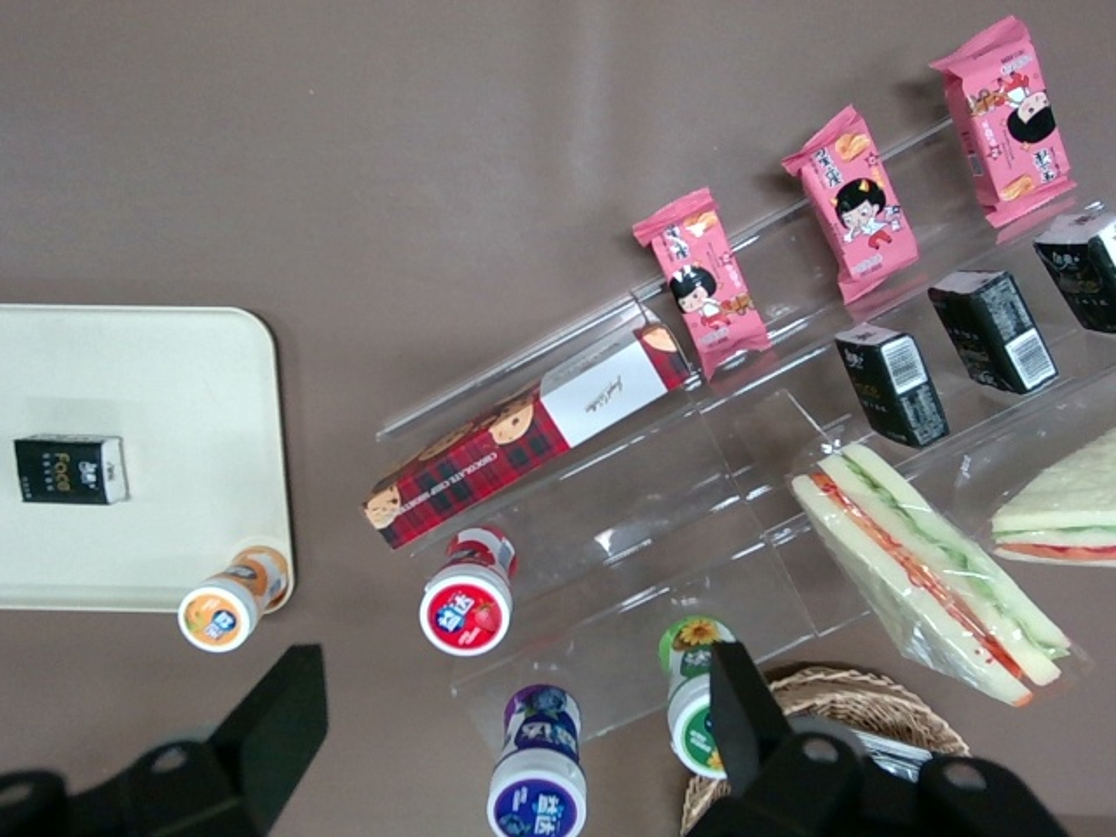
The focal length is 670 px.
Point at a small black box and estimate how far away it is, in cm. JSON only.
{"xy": [884, 367], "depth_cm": 39.4}
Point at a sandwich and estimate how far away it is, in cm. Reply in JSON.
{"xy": [954, 611], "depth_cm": 33.7}
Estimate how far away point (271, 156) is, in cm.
51.2
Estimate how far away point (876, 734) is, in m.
0.575
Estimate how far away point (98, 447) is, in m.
0.535
